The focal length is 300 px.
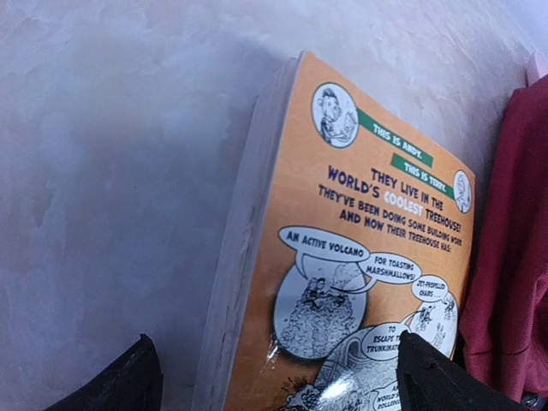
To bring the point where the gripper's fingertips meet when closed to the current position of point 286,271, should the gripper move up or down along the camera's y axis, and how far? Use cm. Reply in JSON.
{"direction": "up", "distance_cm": 3.2}

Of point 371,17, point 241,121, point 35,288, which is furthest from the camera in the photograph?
point 371,17

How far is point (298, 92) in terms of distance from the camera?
0.09 metres

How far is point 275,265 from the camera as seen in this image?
0.09m

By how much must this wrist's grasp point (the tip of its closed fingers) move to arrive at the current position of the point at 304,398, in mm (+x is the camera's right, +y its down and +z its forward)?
(9, 14, -7)

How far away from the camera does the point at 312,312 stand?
9.0 centimetres

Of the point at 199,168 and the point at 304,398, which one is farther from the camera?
the point at 199,168

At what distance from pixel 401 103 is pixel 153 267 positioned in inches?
6.00

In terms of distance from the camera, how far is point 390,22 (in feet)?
0.55

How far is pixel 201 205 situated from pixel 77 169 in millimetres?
48

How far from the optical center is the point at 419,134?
0.400 feet

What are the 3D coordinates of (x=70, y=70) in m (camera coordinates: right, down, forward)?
(-0.079, -0.053, 0.091)

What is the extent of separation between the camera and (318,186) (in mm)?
93

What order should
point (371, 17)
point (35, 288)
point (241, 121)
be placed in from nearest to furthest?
point (35, 288) < point (241, 121) < point (371, 17)

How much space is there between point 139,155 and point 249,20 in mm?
81

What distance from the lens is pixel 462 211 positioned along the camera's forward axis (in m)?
0.14

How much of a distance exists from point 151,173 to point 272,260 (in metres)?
0.05

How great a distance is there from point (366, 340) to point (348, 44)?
145mm

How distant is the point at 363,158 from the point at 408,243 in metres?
0.04

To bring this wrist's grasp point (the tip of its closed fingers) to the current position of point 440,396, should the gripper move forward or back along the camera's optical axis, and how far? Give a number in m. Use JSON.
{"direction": "back", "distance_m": 0.031}

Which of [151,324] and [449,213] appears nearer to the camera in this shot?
[151,324]

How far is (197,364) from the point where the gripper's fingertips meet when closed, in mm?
32

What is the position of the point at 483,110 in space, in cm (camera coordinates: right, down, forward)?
(17.6, -8.0, 20.5)

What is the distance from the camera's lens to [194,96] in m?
0.11

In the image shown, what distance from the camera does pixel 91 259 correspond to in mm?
90

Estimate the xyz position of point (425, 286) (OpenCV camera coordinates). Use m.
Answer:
(0.065, 0.035, 0.117)
